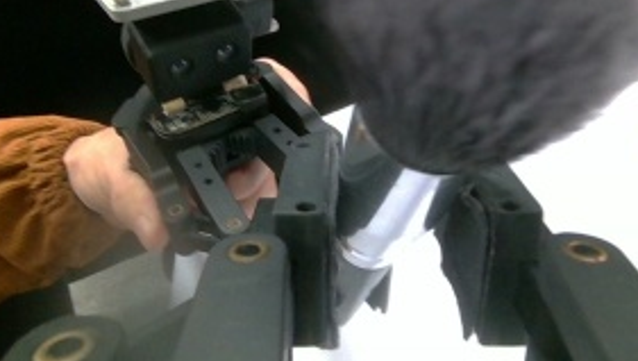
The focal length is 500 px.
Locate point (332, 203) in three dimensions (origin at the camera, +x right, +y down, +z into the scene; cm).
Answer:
(0.2, 0.4, 8.3)

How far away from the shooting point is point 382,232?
0.299ft

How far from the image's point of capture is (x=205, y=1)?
0.185 meters

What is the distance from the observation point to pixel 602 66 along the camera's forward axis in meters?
0.051

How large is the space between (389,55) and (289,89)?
16.2cm

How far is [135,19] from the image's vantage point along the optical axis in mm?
176

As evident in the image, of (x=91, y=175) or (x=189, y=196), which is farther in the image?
(x=91, y=175)

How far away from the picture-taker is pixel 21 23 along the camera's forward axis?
87.4 centimetres

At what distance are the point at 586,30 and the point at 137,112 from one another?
19.2 cm

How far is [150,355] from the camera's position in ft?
0.211

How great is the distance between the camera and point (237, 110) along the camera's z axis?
207mm

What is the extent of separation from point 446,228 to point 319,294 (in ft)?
0.092

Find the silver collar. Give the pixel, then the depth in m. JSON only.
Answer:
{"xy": [384, 212], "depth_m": 0.086}

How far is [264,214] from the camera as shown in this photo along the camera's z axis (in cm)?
8.7

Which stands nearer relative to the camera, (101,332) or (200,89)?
(101,332)

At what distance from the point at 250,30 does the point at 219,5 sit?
0.018 metres

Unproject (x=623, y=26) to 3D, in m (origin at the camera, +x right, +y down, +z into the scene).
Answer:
(0.032, -0.016, 0.049)

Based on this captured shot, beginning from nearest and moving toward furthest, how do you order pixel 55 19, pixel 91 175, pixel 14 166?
pixel 91 175
pixel 14 166
pixel 55 19
